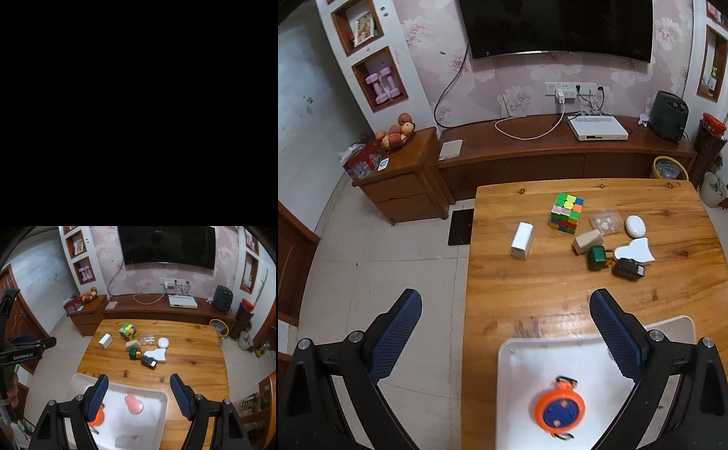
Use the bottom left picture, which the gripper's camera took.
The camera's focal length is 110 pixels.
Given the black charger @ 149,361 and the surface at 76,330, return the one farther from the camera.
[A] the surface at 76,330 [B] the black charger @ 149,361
[A] the surface at 76,330

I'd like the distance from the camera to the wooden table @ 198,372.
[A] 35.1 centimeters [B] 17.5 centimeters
[A] 35.1 centimeters

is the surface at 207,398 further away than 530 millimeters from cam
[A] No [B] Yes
[A] No

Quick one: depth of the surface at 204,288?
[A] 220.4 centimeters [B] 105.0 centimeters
[B] 105.0 centimeters

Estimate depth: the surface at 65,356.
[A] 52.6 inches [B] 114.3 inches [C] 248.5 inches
[A] 52.6 inches

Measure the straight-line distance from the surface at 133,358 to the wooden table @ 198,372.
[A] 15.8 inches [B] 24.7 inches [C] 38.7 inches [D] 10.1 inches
[D] 10.1 inches

